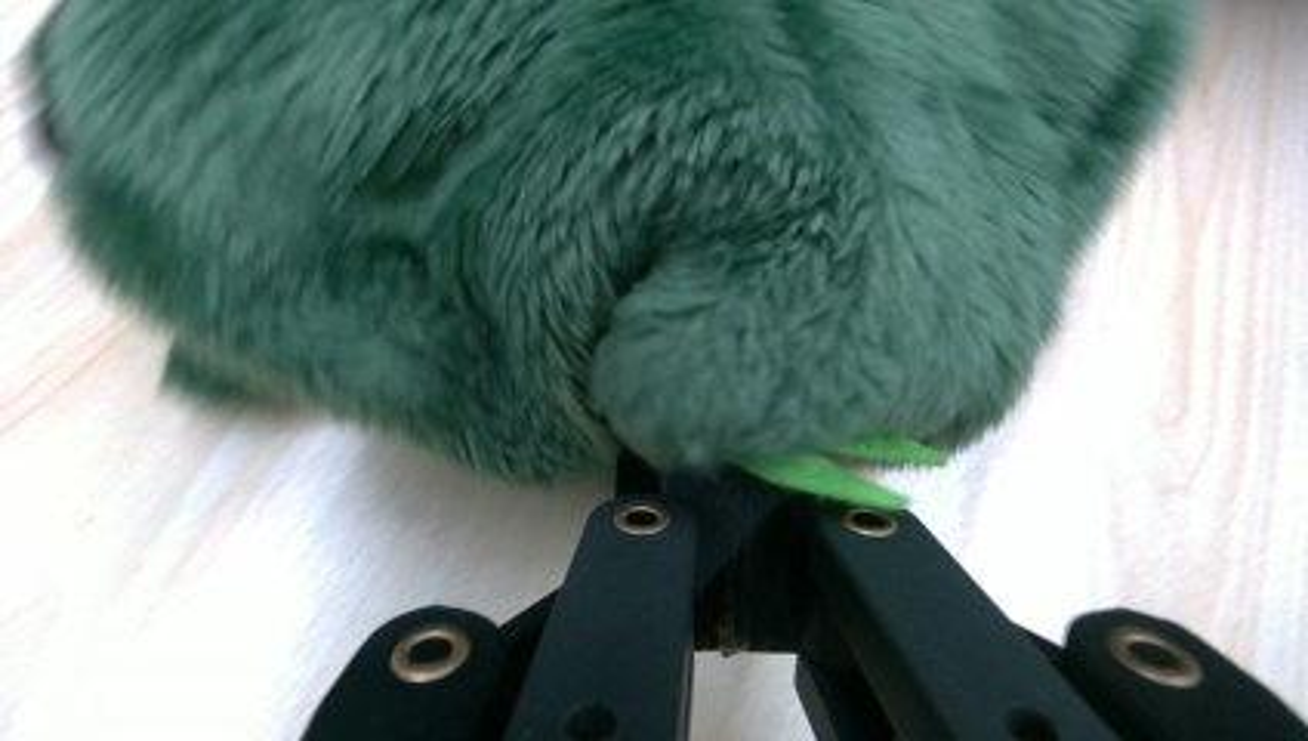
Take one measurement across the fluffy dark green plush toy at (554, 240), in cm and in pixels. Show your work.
Actual size ≈ 12.1 cm
Opposite edges: (81, 240), (1084, 240)
Size in the image = 1084 − 81 = 1003 px
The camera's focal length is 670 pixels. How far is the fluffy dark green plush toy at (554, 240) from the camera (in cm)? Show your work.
Distance = focal length × actual size / size in the image = 670 × 12.1 / 1003 = 8.1 cm
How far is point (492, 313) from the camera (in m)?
0.08
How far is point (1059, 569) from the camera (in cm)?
11.8
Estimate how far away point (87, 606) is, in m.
0.10
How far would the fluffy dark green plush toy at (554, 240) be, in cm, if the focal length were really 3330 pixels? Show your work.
Distance = focal length × actual size / size in the image = 3330 × 12.1 / 1003 = 40.2 cm
